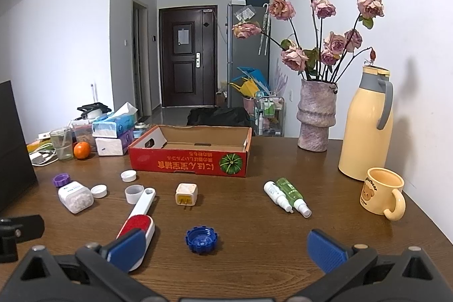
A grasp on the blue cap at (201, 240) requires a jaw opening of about 6 cm.
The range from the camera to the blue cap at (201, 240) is 43 cm.
